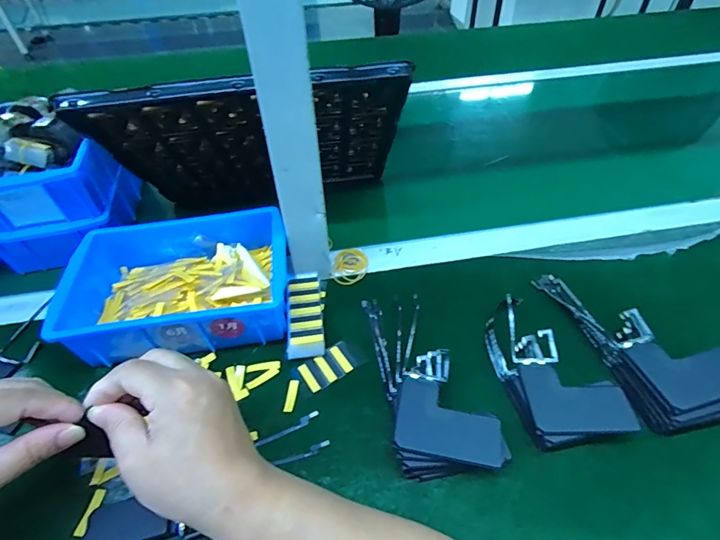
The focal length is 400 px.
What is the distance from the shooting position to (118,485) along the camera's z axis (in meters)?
0.305

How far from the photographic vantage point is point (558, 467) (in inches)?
11.94

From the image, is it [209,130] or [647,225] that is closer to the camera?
[209,130]

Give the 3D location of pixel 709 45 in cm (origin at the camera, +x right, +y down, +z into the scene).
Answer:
(119.9, -77.1, 137.8)

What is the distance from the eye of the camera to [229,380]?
1.172ft

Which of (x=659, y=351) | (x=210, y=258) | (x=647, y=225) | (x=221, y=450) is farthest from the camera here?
(x=647, y=225)

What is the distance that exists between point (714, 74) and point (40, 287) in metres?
1.637

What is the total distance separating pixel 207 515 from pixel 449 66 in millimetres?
1369

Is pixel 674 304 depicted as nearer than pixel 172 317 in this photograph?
No

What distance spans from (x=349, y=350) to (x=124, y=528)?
0.692ft

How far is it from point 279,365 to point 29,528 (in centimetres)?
20.5

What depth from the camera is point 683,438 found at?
1.051 feet

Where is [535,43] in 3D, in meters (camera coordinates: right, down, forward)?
(0.536, -0.693, 1.228)

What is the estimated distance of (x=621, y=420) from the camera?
0.301m

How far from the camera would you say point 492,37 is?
1228 mm

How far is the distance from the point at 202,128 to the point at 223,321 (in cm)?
18.9

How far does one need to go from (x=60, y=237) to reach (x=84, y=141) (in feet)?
0.353

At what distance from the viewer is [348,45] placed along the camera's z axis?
1164 millimetres

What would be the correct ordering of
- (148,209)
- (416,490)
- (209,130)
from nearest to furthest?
1. (416,490)
2. (209,130)
3. (148,209)

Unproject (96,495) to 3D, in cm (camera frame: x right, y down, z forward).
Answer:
(-19.5, 16.7, 29.6)

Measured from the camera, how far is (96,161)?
0.445m

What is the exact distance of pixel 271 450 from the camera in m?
0.315

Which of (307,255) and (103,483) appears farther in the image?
(307,255)
